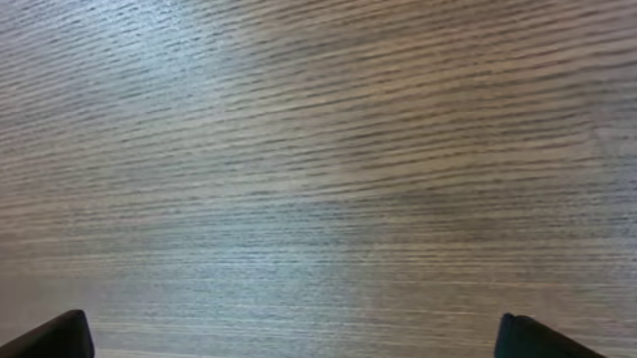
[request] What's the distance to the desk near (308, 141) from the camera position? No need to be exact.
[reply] about 6 in
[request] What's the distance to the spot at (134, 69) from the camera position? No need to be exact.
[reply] about 6 in
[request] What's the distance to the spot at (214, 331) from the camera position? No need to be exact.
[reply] about 8 in
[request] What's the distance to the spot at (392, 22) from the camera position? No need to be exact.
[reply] about 5 in
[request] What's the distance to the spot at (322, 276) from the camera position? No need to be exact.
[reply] about 7 in
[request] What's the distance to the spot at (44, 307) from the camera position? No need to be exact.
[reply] about 9 in
